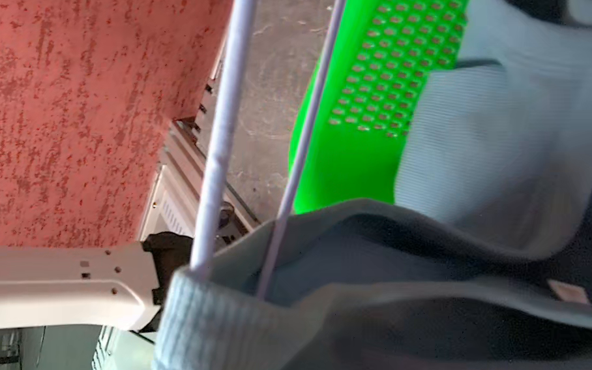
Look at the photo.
1. Is distance camera to the point at (0, 68) smaller than 20 cm?
No.
2. Is distance camera to the point at (68, 36) smaller than 20 cm?
No.
3. Is distance camera to the point at (355, 0) smaller than 50 cm?
Yes.
4. Is distance camera to the point at (40, 185) smaller than 40 cm?
No.
5. Is distance camera to the point at (79, 55) smaller than 20 cm?
No.
6. Is distance camera to the point at (347, 66) smaller than 21 cm?
No.
7. How far is it from the point at (40, 185) over to the point at (0, 68)?
The distance is about 18.7 cm.
